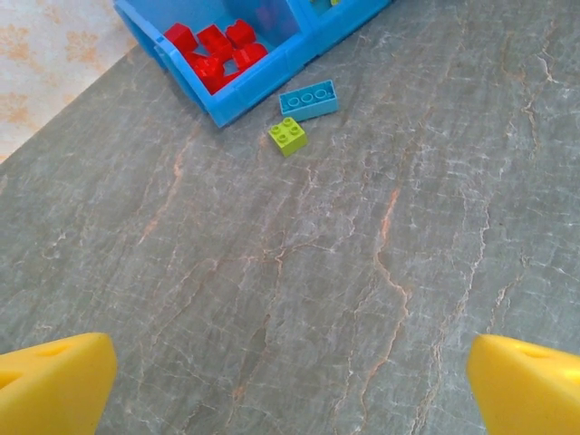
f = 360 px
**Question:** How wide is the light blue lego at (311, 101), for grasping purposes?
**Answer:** My estimate is 3.7 cm.

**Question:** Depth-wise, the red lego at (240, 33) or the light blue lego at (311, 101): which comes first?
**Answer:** The light blue lego is the nearer one.

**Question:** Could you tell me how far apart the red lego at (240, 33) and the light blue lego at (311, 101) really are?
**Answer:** roughly 17.7 cm

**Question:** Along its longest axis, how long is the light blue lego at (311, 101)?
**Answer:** About 6.6 cm, I think.

